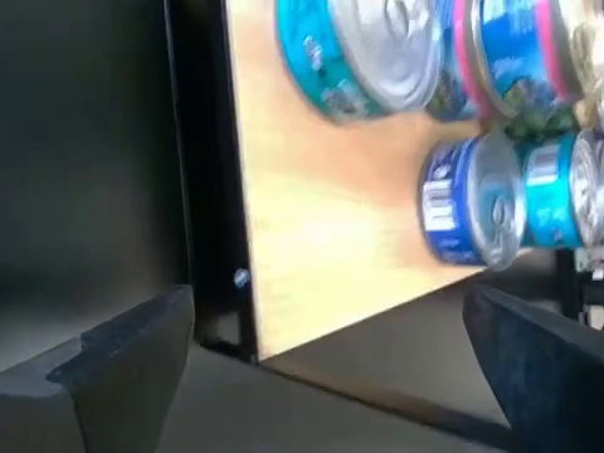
Give the depth of pixel (376, 96) relative to the camera. Report lengths in cm.
18cm or so.

Give me the depth of pixel (212, 106). Report lengths in cm.
Around 17cm.

Is the camera closer to pixel (515, 57) than to pixel (407, 57)? Write 1 for yes and 0 for no.
0

I need the actual distance from pixel (376, 96) to pixel (212, 106), not the on-screen one. Report lengths in cm.
7cm

Order pixel (498, 228) and pixel (111, 267) by distance to the camera: which is closest?
That would be pixel (111, 267).

Guess how far pixel (378, 111) is from the lens. Report lengths in cm.
Approximately 19cm.

